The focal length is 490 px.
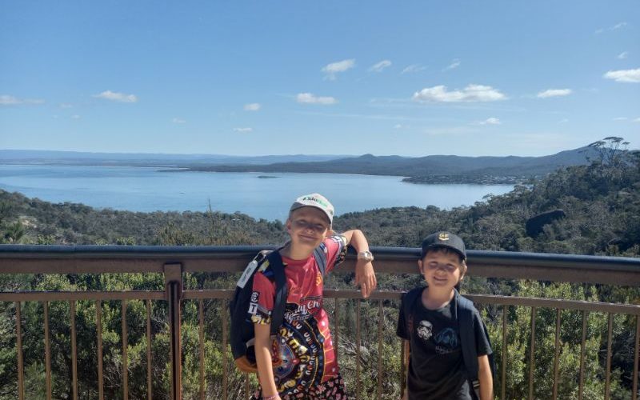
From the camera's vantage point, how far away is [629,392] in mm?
7234

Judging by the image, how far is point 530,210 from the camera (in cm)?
2948

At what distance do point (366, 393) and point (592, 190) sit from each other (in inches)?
1318

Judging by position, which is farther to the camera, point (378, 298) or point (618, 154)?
point (618, 154)

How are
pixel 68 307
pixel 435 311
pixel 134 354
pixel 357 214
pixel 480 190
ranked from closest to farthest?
pixel 435 311
pixel 134 354
pixel 68 307
pixel 357 214
pixel 480 190

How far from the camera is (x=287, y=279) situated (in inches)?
80.6

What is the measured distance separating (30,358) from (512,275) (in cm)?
770

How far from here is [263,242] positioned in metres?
17.5

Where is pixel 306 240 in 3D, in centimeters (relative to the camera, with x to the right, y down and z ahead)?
(-5, 17, 206)

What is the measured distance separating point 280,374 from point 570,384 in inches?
208

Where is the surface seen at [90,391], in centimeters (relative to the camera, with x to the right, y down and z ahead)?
(-310, 258, 666)

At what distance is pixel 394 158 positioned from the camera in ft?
201

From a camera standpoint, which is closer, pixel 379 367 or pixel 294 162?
pixel 379 367

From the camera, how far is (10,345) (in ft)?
24.3

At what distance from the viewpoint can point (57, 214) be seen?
23969 mm

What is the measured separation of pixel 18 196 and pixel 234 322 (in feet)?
101

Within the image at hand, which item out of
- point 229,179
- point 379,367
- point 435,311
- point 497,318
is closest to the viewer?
point 435,311

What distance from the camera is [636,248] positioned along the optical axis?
1641 cm

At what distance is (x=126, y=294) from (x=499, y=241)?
815 inches

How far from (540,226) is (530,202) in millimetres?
8286

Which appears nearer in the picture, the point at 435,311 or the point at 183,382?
the point at 435,311

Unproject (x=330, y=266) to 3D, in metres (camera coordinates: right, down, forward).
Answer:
(0.05, 0.30, 2.23)

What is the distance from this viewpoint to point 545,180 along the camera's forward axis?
37719 millimetres
